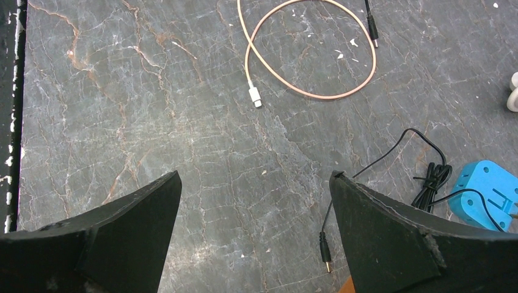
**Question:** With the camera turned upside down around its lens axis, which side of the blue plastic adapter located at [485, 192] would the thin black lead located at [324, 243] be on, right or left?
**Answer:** right

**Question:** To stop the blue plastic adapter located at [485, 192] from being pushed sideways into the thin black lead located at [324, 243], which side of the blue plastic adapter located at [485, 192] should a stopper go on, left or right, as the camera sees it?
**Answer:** left

